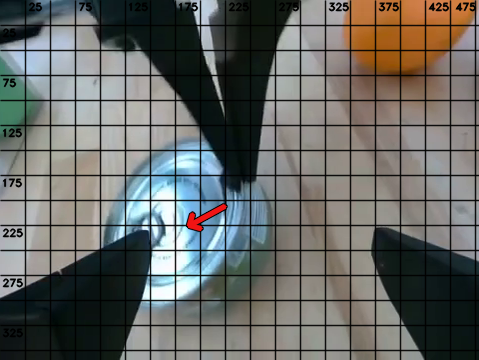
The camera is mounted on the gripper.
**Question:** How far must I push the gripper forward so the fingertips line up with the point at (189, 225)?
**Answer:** 34 millimetres

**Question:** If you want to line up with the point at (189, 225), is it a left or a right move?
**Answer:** left

